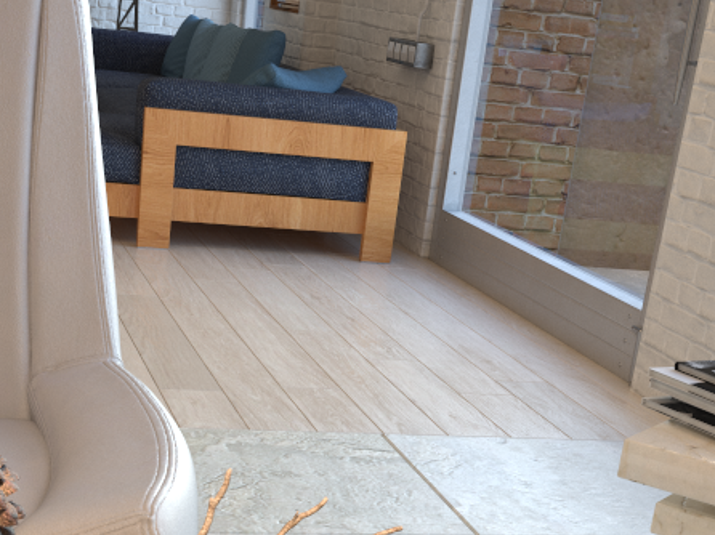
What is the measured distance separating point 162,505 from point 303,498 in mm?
1656

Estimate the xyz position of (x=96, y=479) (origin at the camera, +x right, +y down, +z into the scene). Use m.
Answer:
(-0.28, 0.23, 1.51)

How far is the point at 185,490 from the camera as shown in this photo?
1.48 meters

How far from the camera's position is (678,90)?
13.9ft

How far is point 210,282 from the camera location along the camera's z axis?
5.21 metres

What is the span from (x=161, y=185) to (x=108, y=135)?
0.28 meters

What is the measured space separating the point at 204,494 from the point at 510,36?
127 inches

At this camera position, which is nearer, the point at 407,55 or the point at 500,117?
the point at 500,117

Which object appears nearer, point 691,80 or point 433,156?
point 691,80

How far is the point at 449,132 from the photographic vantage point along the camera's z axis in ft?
20.1

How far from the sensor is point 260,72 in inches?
233

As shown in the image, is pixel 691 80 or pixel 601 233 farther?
pixel 601 233

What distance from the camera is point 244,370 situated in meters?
4.03

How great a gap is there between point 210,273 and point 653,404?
346 centimetres

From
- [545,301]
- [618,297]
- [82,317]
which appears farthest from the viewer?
[545,301]

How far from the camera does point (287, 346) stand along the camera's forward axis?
4.38m

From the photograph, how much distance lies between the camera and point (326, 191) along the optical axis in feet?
19.4

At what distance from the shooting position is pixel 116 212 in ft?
18.7

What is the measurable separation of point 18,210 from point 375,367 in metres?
2.33

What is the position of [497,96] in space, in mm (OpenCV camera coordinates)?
(549, -647, 5830)

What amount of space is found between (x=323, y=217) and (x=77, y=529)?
4601 millimetres

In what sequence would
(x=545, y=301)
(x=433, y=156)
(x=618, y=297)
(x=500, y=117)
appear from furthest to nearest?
1. (x=433, y=156)
2. (x=500, y=117)
3. (x=545, y=301)
4. (x=618, y=297)

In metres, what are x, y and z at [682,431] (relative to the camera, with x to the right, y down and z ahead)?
(0.46, 0.23, 2.01)
